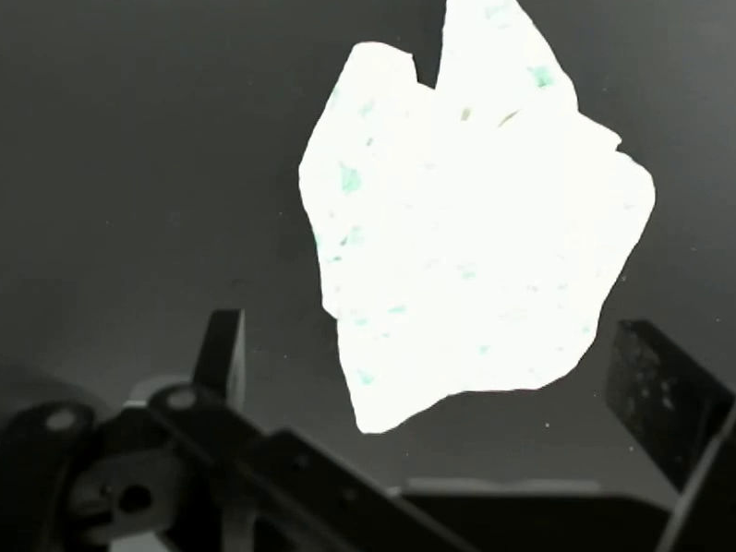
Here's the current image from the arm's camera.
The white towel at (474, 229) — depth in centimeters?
roughly 32.6 centimetres
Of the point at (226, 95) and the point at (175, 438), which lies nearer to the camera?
the point at (175, 438)
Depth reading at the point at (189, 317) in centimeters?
roughly 39.4 centimetres
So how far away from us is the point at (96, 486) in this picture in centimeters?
roughly 10.2 centimetres
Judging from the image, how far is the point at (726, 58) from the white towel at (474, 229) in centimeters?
roughly 12.9 centimetres
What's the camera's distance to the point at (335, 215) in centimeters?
roughly 34.4 centimetres
